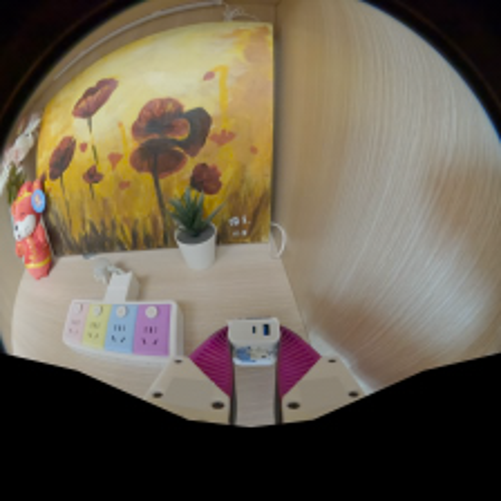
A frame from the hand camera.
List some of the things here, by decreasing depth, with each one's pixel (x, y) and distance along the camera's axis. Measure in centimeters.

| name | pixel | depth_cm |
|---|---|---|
| potted green plant | [195, 235] | 26.8 |
| white power adapter | [124, 287] | 21.4 |
| colorful power strip | [133, 332] | 17.2 |

